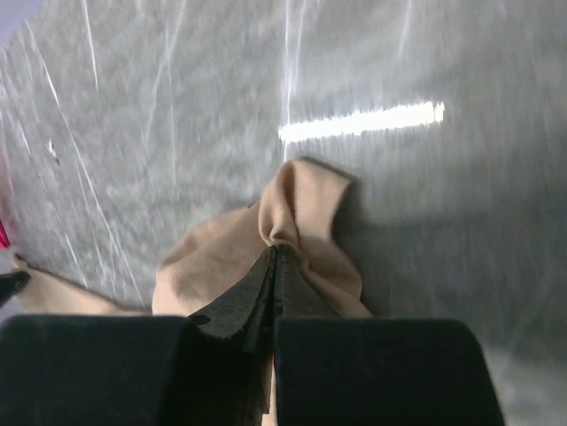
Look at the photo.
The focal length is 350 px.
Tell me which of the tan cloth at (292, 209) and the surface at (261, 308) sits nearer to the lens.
The surface at (261, 308)
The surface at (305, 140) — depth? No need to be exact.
135mm
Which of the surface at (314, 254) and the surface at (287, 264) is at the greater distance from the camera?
The surface at (314, 254)
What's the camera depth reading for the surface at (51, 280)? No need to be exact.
400mm
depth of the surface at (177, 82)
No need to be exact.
169mm
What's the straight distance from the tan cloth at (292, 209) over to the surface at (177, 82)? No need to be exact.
87mm
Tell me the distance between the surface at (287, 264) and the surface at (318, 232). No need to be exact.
23mm
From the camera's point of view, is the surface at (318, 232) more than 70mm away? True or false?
True
